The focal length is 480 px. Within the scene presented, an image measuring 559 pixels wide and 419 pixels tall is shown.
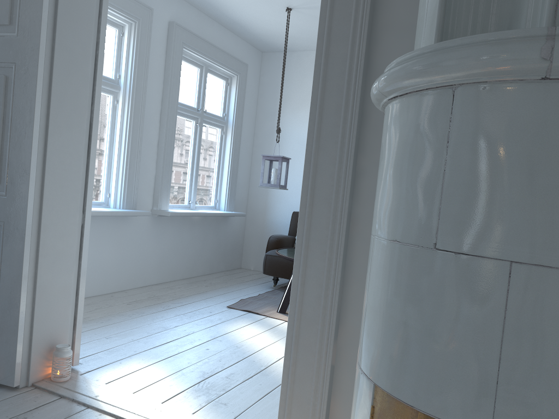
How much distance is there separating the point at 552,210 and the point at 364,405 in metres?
0.58

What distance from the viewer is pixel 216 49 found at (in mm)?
5205

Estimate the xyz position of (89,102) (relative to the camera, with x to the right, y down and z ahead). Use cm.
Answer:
(-95, -58, 243)

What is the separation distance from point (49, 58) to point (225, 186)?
358 centimetres

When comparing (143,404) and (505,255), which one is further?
(143,404)

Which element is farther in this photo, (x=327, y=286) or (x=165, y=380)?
(x=165, y=380)

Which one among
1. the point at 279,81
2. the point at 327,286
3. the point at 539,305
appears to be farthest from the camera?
the point at 279,81

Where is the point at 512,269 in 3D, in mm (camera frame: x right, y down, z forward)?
(406, 88, 841)

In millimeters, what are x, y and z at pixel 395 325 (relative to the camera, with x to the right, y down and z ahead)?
(241, 223, 1007)

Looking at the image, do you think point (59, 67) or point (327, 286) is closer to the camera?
point (327, 286)

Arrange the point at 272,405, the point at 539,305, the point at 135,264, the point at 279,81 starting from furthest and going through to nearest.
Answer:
1. the point at 279,81
2. the point at 135,264
3. the point at 272,405
4. the point at 539,305

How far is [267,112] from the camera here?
6202 millimetres

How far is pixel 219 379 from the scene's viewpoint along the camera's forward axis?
8.50 ft

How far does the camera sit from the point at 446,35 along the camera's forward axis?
3.44 ft

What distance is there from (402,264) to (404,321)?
0.11 m

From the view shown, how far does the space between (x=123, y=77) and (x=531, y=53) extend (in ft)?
12.8

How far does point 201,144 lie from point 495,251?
4750 millimetres

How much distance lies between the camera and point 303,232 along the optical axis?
1641mm

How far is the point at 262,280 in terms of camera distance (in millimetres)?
5654

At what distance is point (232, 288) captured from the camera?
4.99 m

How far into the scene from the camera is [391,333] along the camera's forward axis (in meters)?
1.02

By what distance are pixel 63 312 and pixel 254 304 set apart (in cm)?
213

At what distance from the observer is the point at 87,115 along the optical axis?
2.43m
